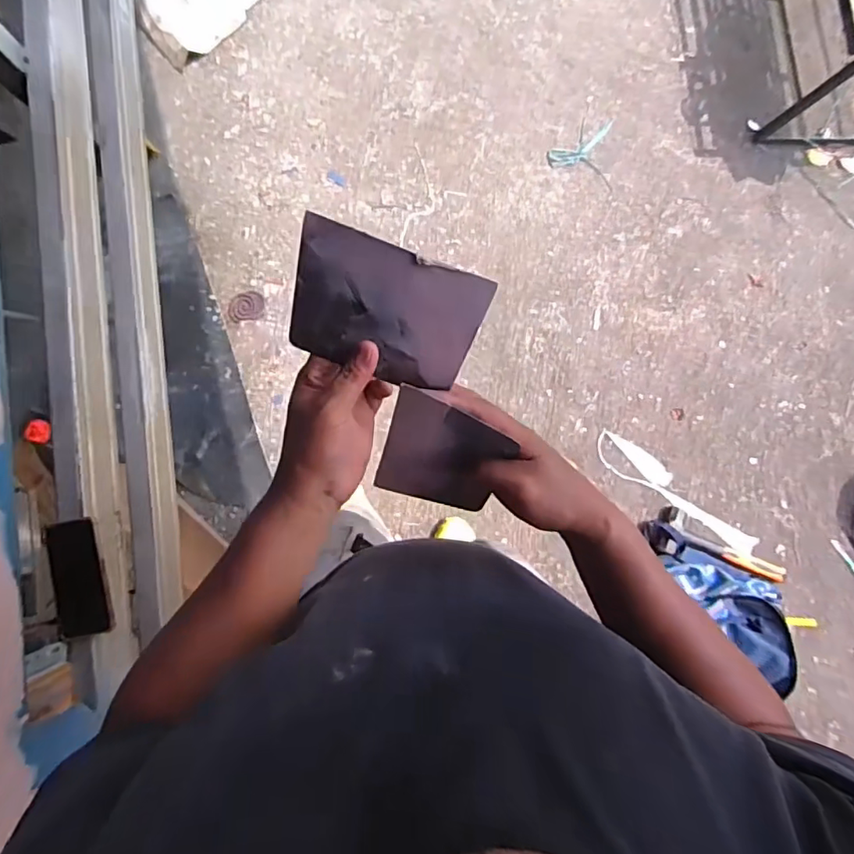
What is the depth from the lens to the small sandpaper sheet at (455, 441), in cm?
45.4
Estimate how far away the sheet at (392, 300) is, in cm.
40.6
